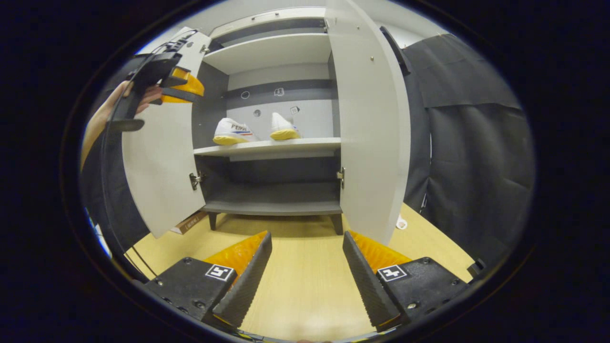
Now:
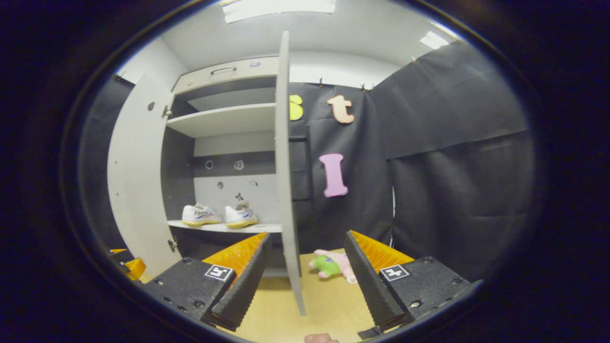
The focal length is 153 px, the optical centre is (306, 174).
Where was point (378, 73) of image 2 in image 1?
[407, 39]
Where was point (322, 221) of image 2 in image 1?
hidden
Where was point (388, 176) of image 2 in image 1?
[426, 125]
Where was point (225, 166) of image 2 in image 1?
[263, 95]
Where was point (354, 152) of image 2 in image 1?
hidden
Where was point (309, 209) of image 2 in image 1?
hidden
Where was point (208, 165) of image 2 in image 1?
[244, 95]
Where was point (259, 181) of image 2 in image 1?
[301, 106]
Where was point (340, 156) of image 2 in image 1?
hidden
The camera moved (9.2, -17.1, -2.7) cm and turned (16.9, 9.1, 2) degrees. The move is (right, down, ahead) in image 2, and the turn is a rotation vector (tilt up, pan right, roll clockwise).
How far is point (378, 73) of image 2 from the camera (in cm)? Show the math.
Match in image 1: (407, 39)
Lens distortion: too large to triangulate
Estimated depth ≈ 106.2 cm
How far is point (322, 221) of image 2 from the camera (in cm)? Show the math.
Match in image 1: hidden, so can't triangulate
Estimated depth ≈ 92.7 cm
